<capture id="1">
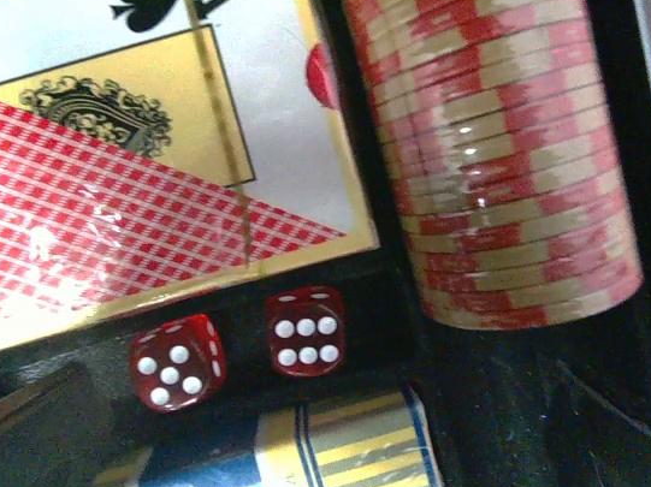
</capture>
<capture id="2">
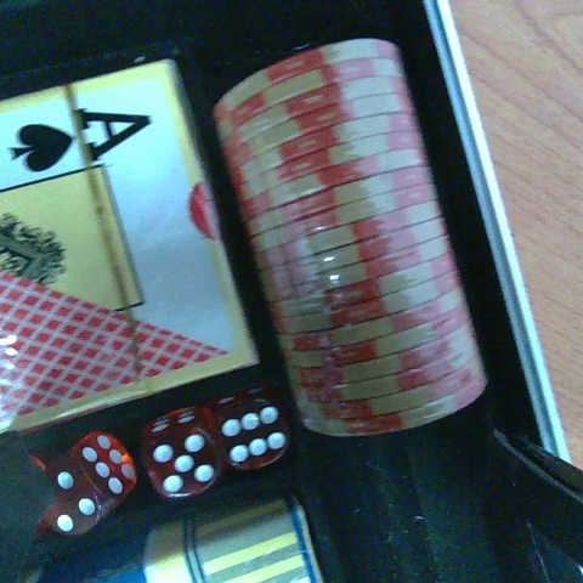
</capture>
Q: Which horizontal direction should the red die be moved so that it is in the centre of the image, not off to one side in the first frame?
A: right
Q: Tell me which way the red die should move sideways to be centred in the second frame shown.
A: right
